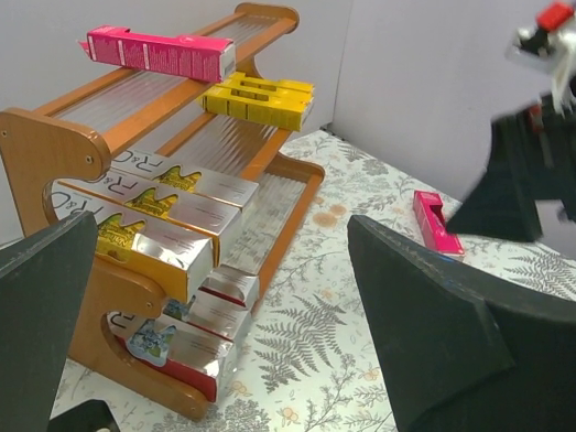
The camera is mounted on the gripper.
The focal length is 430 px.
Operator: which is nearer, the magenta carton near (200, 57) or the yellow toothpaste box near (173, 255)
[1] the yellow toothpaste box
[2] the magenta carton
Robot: 1
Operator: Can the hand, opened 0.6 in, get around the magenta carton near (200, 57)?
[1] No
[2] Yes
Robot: 1
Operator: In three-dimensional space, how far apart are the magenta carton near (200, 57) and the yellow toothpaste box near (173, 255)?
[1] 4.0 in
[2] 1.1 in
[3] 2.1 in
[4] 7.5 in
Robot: 4
